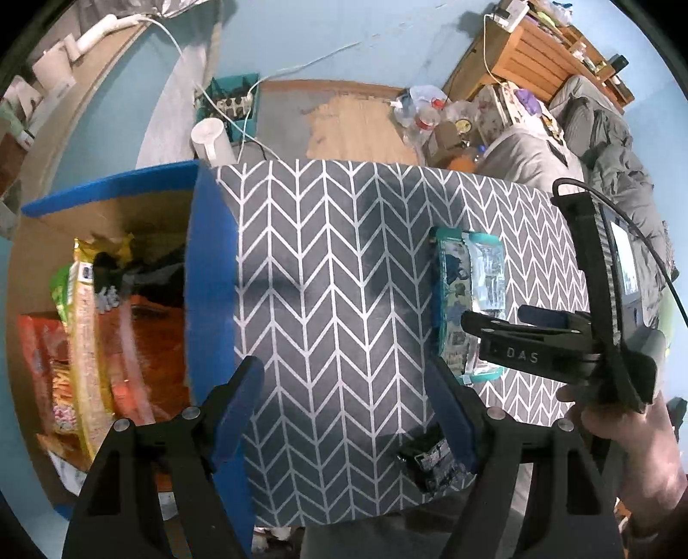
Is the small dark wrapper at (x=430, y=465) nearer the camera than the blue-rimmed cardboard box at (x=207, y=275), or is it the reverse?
the blue-rimmed cardboard box
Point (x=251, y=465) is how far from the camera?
0.199 m
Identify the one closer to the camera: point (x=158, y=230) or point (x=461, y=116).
point (x=158, y=230)
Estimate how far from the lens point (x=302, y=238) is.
0.235 m
